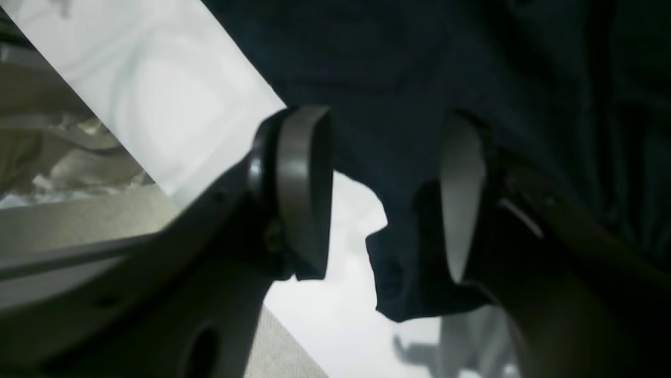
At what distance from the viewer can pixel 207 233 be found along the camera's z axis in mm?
76

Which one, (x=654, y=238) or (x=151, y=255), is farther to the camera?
(x=654, y=238)

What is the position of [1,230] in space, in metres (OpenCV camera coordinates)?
(-1.224, 0.145, 1.665)

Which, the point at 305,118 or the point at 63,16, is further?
the point at 63,16

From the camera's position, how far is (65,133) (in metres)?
1.225

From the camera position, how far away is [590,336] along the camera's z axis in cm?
5.7

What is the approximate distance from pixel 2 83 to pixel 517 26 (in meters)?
1.243

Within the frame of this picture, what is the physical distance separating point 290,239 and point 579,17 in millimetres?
196

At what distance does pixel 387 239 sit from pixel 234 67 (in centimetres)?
15.8

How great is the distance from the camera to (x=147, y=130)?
321 millimetres

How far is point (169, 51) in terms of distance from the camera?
307 mm

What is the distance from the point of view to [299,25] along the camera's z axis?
0.872ft

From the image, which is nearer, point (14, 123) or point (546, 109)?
point (546, 109)

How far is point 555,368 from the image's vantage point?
0.067 meters

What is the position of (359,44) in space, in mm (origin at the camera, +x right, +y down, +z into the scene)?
(15, -91, 250)

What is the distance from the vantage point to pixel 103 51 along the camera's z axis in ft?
1.090
